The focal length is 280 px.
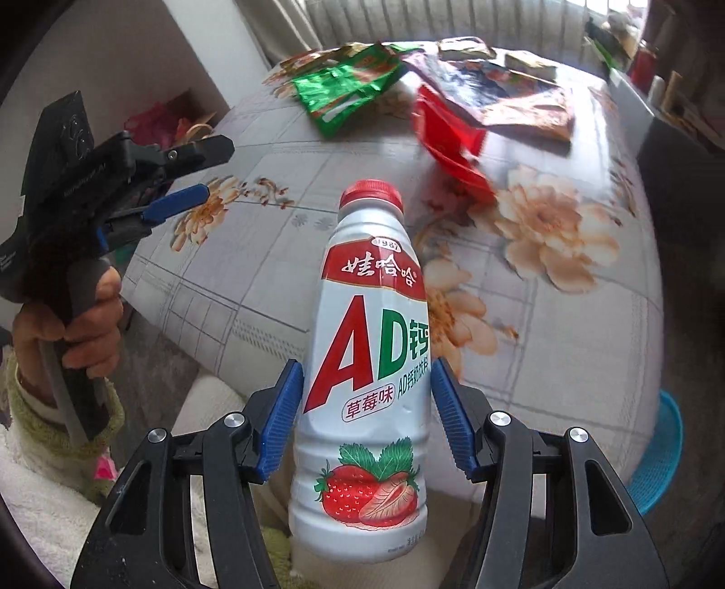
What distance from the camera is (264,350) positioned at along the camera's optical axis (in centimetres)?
16.9

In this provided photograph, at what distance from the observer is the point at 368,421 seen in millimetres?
85

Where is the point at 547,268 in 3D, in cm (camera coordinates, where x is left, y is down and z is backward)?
(-11.0, -1.8, -14.8)

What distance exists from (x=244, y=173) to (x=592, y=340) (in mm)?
333

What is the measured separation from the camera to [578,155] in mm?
175

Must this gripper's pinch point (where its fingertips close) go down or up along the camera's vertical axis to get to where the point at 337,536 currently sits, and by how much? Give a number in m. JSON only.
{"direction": "down", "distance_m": 0.045}

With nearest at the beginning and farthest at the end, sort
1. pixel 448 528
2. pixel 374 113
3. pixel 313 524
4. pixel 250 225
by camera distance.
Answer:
pixel 313 524 → pixel 448 528 → pixel 250 225 → pixel 374 113

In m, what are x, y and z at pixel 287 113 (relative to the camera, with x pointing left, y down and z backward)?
(0.106, -0.237, -0.291)

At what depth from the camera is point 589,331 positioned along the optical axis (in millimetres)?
126

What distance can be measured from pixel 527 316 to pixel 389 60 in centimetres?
38.3

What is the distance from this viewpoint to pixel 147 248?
25.5 centimetres

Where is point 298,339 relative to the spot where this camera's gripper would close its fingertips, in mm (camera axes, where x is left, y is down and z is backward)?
(45, -11, -37)

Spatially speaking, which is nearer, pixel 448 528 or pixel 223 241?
pixel 448 528

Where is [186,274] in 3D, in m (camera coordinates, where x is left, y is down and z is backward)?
(0.169, -0.021, -0.216)

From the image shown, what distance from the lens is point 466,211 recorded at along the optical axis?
0.177 meters

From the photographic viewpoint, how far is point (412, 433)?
87 millimetres

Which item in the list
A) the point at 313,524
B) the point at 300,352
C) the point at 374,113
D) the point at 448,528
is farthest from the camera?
the point at 374,113

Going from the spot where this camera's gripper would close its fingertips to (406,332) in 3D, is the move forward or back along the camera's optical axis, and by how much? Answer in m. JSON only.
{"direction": "back", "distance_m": 0.028}

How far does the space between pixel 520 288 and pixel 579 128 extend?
0.219 metres

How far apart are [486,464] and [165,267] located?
30.6cm

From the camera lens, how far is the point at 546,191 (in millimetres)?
169

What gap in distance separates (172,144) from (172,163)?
983mm

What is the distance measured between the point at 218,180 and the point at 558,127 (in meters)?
0.358

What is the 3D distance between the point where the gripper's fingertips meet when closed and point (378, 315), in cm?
4.2

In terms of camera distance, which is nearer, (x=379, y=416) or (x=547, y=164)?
(x=379, y=416)

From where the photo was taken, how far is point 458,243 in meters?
0.169
